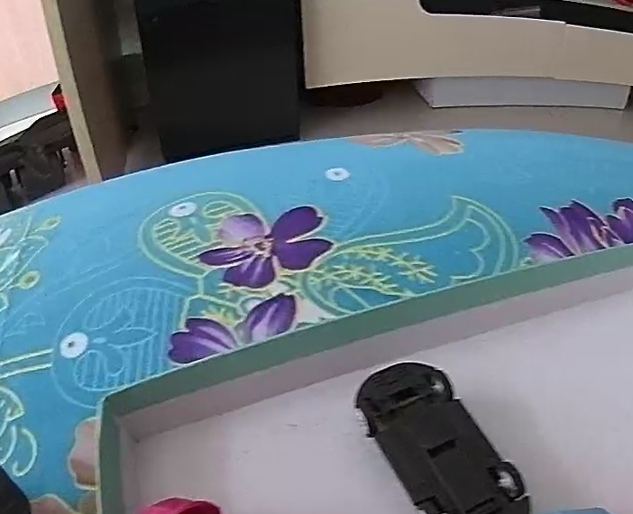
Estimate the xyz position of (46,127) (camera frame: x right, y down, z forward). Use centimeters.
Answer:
(-63.3, -34.2, 118.7)

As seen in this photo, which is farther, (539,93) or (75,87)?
(539,93)

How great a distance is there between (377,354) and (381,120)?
4.014ft

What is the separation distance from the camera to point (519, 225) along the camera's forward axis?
0.958ft

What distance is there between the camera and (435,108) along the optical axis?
56.16 inches

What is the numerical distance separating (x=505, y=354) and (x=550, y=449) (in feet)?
0.161

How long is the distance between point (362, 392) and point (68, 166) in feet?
4.226

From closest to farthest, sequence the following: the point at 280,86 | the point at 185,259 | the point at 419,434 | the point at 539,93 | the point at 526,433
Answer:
1. the point at 419,434
2. the point at 526,433
3. the point at 185,259
4. the point at 280,86
5. the point at 539,93

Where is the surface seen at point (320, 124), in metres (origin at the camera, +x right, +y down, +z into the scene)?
(0.005, -0.334, 1.364)

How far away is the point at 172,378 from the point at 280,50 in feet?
3.571

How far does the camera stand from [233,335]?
248 mm

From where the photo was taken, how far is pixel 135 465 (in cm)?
19.9

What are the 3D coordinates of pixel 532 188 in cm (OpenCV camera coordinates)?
(12.9, -4.7, 32.0)

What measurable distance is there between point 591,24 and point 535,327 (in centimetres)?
137.3

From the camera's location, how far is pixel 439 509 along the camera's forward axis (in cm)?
15.1

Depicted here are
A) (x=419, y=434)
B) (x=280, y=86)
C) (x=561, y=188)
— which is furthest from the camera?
(x=280, y=86)

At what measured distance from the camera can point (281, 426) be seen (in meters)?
0.209

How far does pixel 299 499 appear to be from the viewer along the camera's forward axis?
7.24 inches

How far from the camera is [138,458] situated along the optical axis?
20.2 centimetres

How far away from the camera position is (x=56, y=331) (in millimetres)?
259

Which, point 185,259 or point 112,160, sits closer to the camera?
point 185,259

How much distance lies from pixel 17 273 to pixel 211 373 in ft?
0.552

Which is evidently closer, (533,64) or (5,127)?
(533,64)
